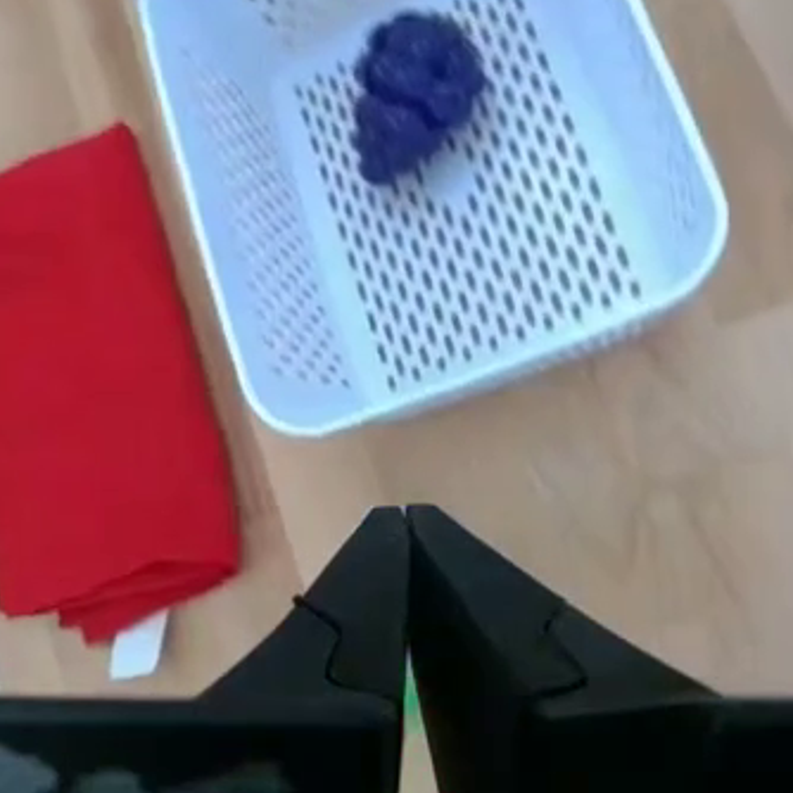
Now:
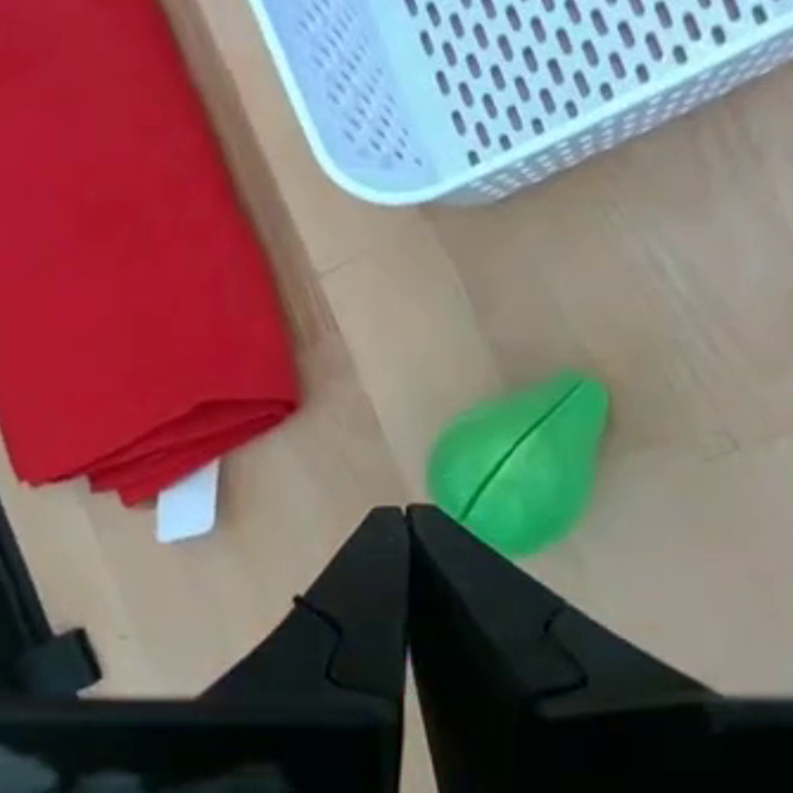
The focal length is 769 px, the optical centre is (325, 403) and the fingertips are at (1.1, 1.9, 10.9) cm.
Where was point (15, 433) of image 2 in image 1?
[2, 566]
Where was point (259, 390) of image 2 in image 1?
[207, 554]
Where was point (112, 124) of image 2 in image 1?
[116, 324]
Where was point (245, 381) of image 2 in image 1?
[195, 545]
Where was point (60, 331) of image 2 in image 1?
[53, 484]
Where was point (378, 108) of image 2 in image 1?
[313, 343]
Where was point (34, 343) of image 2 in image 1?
[30, 492]
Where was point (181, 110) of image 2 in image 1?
[170, 319]
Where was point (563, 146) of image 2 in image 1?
[461, 384]
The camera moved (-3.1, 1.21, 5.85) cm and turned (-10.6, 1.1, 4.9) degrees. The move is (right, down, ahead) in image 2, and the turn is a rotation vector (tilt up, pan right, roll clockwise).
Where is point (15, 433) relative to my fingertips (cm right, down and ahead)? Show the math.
In image 1: (2, 566)
Lens distortion: small, but the shift is too small to rely on once the turn is undone
Depth by eye: about 32.6 cm
Right of the camera = (x - centre x) * depth / focal length = (15 - 325) * 32.6 / 769 = -13.1 cm
Down from the camera = (y - centre y) * depth / focal length = (433 - 403) * 32.6 / 769 = 1.3 cm
From the fingertips = (right, down, depth) - fingertips = (-13.1, 1.3, 32.6) - (1.1, 1.9, 10.9) = (-14.2, -0.6, 21.7) cm
Between the fingers? no
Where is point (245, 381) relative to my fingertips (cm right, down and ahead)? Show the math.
In image 1: (195, 545)
Lens distortion: small
Without the rotation = (195, 545) rotated by (10.6, -1.1, -4.9) degrees = (189, 413)
Parallax in x = 189 - 245 = -56 px
Pixels from centre = 189 - 325 = -136 px
Depth = (focal length * move right - pixels from centre * move ahead) / parallax = (769 * (-3.1) - (-136) * 5.85) / (-56) = (-2383.9 - (-795.6)) / (-56) = -1588.3 / (-56) = 28.4 cm
Right of the camera = (x - centre x) * depth / focal length = (245 - 325) * 28.4 / 769 = -3.0 cm
Down from the camera = (y - centre y) * depth / focal length = (381 - 403) * 28.4 / 769 = -0.8 cm
From the fingertips = (right, down, depth) - fingertips = (-3.0, -0.8, 28.4) - (1.1, 1.9, 10.9) = (-4.1, -2.7, 17.5) cm
Between the fingers? no
